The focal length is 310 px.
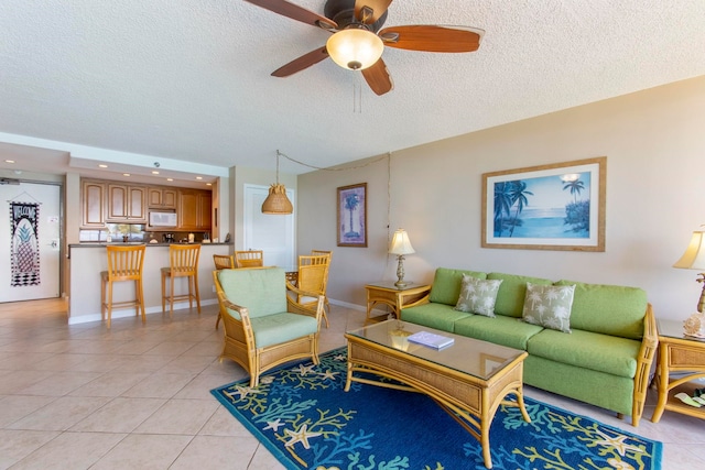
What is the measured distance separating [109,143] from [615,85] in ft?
18.0

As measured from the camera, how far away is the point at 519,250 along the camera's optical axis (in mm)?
3320

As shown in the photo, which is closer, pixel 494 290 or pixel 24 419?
pixel 24 419

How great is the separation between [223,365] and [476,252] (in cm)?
291

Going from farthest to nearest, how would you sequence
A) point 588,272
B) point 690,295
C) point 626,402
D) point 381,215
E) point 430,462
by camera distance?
point 381,215 → point 588,272 → point 690,295 → point 626,402 → point 430,462

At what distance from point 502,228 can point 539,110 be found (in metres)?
1.21

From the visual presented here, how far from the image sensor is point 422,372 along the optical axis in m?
1.96

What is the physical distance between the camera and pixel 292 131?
3.65 metres

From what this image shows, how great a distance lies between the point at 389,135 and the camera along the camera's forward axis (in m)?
3.81

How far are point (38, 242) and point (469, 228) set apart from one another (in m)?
7.34

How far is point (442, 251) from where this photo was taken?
3953 millimetres

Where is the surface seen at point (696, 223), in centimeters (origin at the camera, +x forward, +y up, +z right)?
(242, 8, 265)

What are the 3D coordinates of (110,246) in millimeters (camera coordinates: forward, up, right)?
(4074, -143, -3140)

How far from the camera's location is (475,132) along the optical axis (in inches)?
143

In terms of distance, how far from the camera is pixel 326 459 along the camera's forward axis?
1685 mm

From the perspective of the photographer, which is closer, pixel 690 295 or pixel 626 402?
pixel 626 402

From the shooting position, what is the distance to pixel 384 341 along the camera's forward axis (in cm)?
228

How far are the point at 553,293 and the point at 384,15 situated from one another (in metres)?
2.48

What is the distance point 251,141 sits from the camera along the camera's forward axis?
4016mm

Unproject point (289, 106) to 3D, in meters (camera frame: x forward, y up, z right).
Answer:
(2.93, 1.20, -0.59)

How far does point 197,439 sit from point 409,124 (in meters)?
3.26

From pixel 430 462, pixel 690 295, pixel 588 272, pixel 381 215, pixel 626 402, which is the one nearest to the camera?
pixel 430 462

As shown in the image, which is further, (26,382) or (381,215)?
(381,215)
